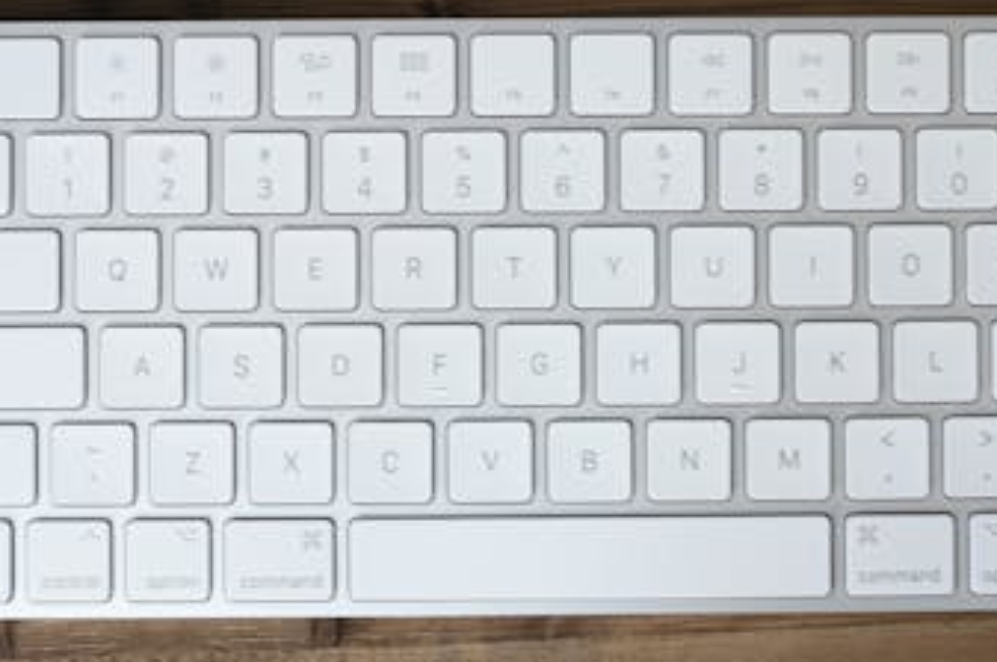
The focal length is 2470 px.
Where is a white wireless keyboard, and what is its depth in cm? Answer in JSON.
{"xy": [637, 314], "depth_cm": 47.8}
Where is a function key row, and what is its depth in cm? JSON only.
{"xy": [637, 78], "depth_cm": 47.9}
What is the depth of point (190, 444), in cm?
47.5
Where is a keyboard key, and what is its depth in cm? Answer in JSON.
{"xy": [593, 557], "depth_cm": 47.6}
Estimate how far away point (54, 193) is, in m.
0.476
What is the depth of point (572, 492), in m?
0.476
